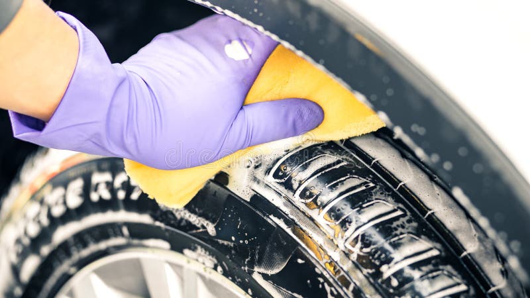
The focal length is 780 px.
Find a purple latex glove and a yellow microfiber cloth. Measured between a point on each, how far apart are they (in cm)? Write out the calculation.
Purple latex glove: pixel (169, 100), depth ≈ 50.9 cm
Yellow microfiber cloth: pixel (267, 89), depth ≈ 52.7 cm
Gap in the image plane ≈ 6.5 cm
Depth gap = 52.7 - 50.9 = 1.8 cm
Straight-line distance = sqrt(gap in the image plane^2 + depth gap^2) = sqrt(6.5^2 + 1.8^2) = 6.7 cm
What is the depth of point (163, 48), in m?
0.542
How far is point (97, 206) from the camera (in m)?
0.617
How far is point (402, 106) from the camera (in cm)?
41.0
